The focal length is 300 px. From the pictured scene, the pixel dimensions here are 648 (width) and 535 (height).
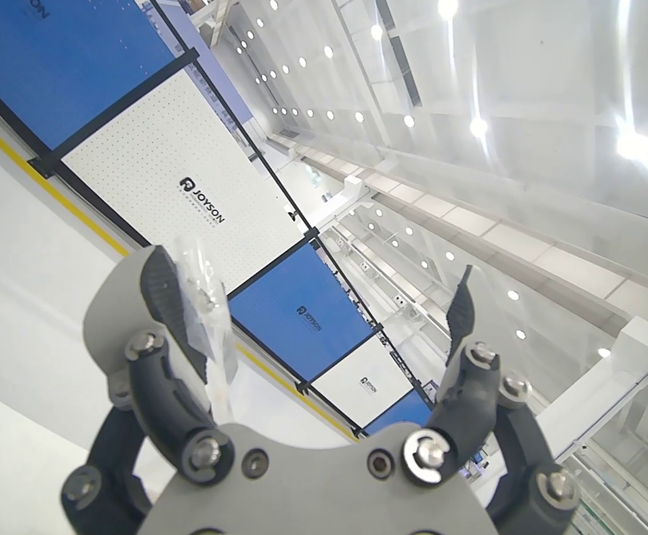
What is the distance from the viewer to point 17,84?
4.839 feet

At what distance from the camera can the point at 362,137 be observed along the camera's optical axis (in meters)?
13.18

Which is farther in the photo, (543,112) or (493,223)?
(493,223)

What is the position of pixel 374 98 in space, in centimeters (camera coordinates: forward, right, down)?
(1092.5, 189.9, -638.4)

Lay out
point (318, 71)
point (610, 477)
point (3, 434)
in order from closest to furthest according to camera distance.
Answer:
point (3, 434) < point (610, 477) < point (318, 71)

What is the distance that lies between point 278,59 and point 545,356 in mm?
16597

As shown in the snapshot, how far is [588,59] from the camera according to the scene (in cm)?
521.2

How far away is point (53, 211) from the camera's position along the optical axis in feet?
5.18

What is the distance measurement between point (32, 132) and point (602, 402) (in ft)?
30.20

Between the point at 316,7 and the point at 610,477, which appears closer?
the point at 610,477

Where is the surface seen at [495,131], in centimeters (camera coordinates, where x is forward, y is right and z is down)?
(792.6, 470.0, -372.1)

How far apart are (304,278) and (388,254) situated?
464.15 inches

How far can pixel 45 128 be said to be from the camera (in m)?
1.62

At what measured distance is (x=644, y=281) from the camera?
6.19 meters

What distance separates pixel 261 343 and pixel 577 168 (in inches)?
323.27

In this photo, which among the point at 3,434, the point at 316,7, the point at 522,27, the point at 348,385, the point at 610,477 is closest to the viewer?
the point at 3,434

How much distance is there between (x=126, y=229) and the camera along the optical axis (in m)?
2.02

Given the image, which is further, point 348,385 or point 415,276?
point 415,276

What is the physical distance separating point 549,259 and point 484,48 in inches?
219.22

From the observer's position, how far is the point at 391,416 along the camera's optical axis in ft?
13.44

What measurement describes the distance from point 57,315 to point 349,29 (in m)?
11.99

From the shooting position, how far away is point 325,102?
13.53 m

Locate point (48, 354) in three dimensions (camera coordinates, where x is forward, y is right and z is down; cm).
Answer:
(107.4, -103.5, 32.9)
